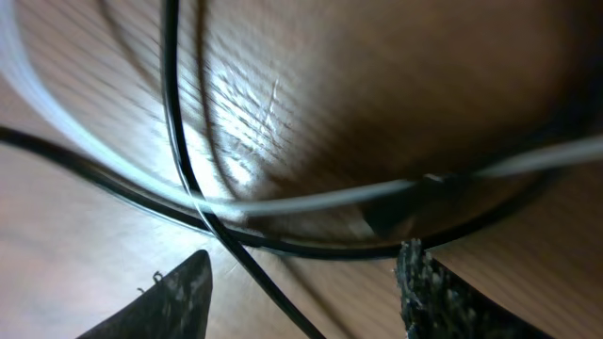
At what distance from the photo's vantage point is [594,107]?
3.11 inches

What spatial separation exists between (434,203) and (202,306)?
8.1 cm

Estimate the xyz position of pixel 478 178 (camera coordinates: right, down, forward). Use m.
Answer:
(0.054, 0.003, 0.091)

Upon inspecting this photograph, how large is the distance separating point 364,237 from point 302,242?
0.022m

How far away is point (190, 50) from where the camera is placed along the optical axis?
0.091 metres

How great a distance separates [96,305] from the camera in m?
0.145

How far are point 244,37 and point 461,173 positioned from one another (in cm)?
7.5

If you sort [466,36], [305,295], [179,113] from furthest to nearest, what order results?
[305,295] > [179,113] > [466,36]

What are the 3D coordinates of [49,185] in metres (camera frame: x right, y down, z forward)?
(-0.100, 0.007, 0.121)

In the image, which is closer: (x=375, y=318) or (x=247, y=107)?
(x=247, y=107)

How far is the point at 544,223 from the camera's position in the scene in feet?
0.305

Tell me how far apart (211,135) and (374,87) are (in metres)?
0.053

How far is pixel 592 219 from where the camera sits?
90 mm

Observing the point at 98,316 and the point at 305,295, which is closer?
the point at 305,295

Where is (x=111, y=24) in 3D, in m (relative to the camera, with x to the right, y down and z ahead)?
(-0.057, -0.044, 0.092)

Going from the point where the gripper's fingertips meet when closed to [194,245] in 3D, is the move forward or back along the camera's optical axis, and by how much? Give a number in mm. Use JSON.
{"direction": "forward", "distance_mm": 25}

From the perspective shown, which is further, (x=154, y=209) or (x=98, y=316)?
(x=98, y=316)

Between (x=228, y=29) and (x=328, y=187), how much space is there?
2.23 inches

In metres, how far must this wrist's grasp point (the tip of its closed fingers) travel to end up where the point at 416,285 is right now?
0.035

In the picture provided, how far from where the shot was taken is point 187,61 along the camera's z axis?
0.304 feet

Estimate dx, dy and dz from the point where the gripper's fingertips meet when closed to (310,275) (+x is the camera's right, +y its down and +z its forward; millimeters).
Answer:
(5, 6, 21)

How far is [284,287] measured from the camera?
0.120 metres

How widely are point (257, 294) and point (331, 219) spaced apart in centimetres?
4.7

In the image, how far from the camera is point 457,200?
95mm

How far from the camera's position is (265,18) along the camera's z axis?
84mm

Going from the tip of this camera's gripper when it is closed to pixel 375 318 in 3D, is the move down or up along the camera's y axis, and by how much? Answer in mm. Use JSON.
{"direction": "down", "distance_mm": 24}

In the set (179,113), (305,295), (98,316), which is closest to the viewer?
(179,113)
